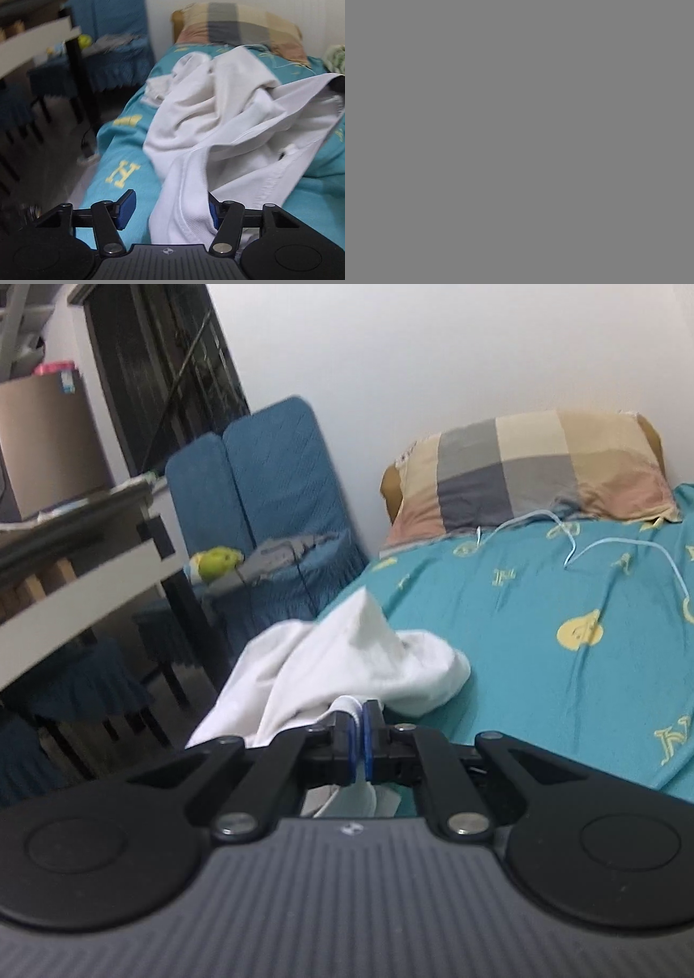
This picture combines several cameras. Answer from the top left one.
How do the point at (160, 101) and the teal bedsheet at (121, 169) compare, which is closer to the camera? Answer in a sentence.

Of the point at (160, 101) and the teal bedsheet at (121, 169), the shallower in depth is the teal bedsheet at (121, 169).

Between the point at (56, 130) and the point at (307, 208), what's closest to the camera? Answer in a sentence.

Of the point at (307, 208) and the point at (56, 130), the one nearer the lens is the point at (307, 208).

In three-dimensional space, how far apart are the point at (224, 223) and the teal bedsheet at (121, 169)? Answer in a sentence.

Going straight from the point at (224, 223) to the teal bedsheet at (121, 169) covers 22.9 centimeters.

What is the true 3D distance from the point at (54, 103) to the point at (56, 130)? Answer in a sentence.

The distance of the point at (54, 103) from the point at (56, 130) is about 38.8 centimeters.

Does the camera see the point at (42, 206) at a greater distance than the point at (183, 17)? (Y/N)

N

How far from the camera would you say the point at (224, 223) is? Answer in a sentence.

The point at (224, 223) lies at roughly 7.7 centimeters from the camera.

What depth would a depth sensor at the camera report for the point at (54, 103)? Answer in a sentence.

The point at (54, 103) lies at roughly 129.8 centimeters from the camera.

